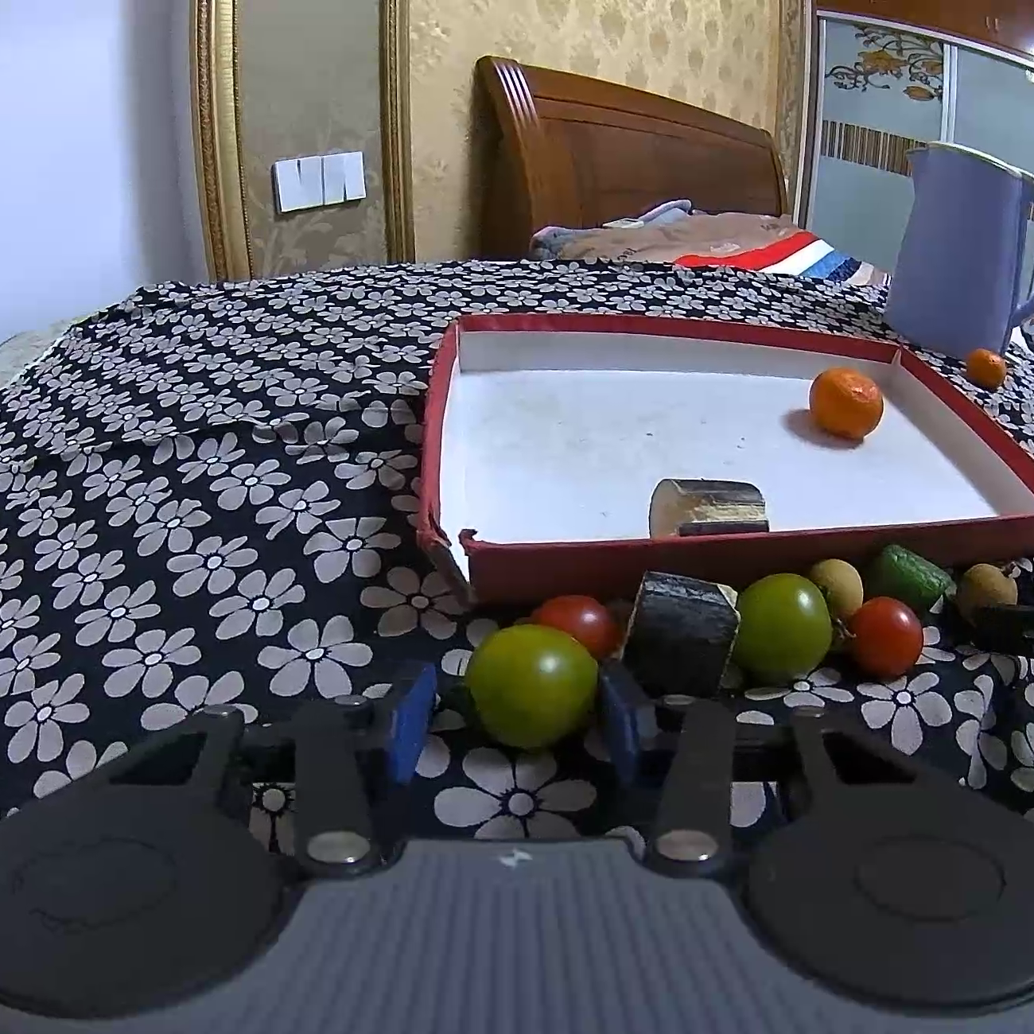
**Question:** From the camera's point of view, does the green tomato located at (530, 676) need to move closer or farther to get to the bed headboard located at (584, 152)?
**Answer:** farther

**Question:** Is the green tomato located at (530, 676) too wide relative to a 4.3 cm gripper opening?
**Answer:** no

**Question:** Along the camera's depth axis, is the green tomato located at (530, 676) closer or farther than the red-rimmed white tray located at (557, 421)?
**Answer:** closer

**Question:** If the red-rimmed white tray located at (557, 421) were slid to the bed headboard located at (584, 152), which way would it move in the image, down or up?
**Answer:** up

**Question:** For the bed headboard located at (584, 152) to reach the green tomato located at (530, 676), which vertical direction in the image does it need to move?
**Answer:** down

